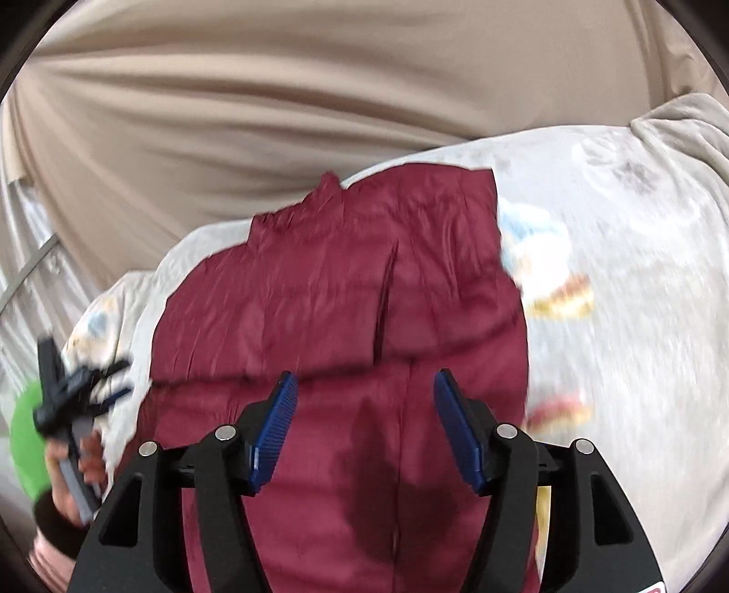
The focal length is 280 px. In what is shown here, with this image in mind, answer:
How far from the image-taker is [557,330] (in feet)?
0.515

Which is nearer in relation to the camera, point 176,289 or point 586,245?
point 586,245

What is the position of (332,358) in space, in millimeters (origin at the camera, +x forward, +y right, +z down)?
(229, -27, 43)

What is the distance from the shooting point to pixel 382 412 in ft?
0.599

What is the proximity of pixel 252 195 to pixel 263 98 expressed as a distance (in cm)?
18.6

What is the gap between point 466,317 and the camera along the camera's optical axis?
0.616 feet

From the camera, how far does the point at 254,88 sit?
262 millimetres

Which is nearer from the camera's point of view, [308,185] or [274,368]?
[274,368]

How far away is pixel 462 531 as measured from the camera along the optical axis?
109 millimetres

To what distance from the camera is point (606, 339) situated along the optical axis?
13.4cm

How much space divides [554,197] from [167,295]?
25.06 inches

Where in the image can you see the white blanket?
[615,274]

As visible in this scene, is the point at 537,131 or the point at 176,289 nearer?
the point at 537,131

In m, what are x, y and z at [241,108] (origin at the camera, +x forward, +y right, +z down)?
(0.286, -0.170, -0.268)

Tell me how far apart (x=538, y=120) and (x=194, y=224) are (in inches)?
25.34

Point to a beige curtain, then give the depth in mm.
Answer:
(274, 114), 299 mm

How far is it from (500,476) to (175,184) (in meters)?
0.595

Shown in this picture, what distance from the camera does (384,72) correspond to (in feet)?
0.816

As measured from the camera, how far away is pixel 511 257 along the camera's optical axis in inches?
7.88
